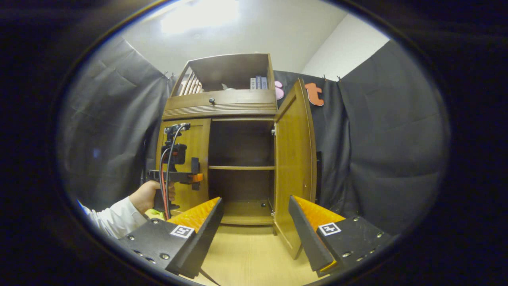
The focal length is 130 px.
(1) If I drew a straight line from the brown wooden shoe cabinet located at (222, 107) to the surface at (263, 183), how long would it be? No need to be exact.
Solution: 0.60m.
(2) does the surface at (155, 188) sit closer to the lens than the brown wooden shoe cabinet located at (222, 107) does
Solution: Yes.
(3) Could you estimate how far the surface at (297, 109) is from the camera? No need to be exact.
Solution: 0.27m.
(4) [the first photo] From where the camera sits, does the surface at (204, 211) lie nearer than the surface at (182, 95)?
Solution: Yes.
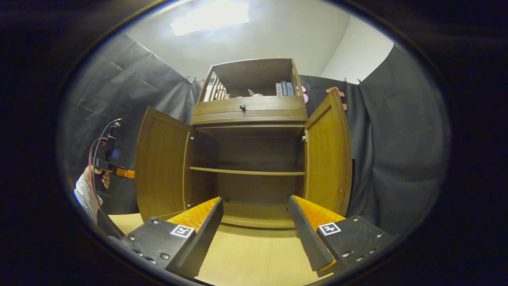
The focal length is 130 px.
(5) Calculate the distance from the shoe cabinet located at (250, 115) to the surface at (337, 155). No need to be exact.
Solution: 0.42m.
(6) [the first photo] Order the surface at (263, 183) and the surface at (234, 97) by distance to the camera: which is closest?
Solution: The surface at (234, 97).
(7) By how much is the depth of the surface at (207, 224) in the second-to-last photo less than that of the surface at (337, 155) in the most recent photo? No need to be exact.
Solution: 0.16m.
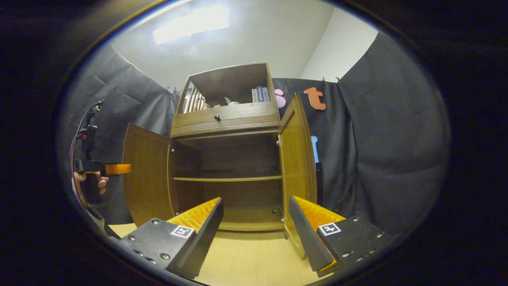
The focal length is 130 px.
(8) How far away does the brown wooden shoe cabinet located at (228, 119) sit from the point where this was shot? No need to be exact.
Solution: 0.58m.
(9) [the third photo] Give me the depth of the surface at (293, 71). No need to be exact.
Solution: 2.14m.
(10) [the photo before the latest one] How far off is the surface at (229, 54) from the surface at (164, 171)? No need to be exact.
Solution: 2.35m.
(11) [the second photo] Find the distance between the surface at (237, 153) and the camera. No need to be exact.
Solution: 0.87m.
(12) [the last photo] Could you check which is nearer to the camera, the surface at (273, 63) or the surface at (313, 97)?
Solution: The surface at (313, 97).
